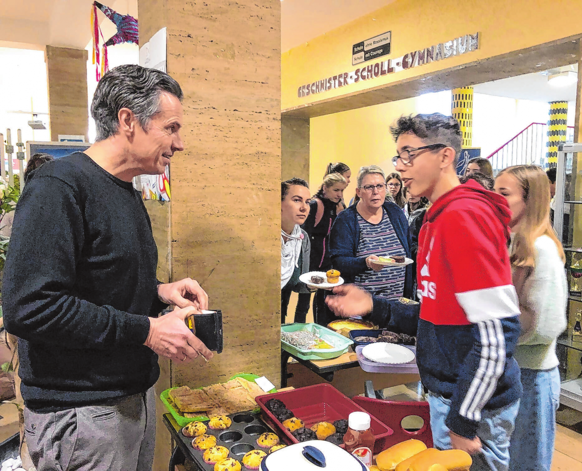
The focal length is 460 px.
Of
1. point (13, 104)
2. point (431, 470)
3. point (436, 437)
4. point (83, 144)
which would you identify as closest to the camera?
point (431, 470)

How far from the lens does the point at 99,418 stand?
1.33 metres

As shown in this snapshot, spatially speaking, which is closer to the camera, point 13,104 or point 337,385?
point 337,385

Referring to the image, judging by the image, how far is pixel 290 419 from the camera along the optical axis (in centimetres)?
182

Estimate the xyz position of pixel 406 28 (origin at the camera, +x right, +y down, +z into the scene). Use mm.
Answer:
(1388, -2498, 5516)

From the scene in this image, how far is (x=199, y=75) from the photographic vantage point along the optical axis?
2064 mm

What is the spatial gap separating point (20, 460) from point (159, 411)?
92 centimetres

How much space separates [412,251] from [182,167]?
2636 mm

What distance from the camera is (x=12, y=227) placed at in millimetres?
1191

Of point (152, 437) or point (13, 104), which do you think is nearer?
point (152, 437)

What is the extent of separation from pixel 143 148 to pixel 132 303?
0.48m

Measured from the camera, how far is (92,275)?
1.29m

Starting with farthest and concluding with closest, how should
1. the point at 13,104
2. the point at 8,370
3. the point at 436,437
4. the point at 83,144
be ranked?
the point at 13,104 > the point at 83,144 > the point at 8,370 > the point at 436,437

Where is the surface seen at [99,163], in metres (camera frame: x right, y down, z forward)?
(-0.57, -0.22, 1.37)

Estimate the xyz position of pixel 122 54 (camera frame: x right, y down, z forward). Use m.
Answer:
(-3.22, -3.46, 8.73)

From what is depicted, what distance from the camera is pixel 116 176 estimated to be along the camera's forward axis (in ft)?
4.59

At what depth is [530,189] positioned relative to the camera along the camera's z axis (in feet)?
7.09

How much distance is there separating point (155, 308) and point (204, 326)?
353 millimetres

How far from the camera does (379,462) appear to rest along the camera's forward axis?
1.49 meters

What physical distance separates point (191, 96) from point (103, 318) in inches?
46.8

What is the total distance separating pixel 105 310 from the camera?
1230mm

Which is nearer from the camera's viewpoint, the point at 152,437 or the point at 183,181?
the point at 152,437

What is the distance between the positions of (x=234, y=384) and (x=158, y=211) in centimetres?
91
